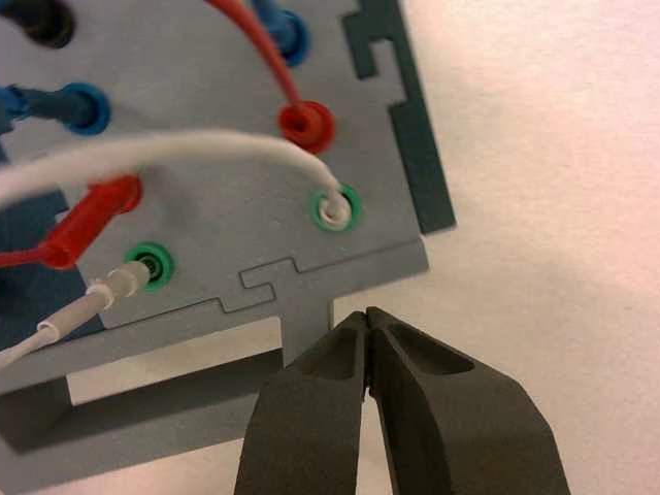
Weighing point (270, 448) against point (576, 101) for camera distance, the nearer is point (270, 448).
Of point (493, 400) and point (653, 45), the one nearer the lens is point (493, 400).
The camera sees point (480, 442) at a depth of 7.0 cm.
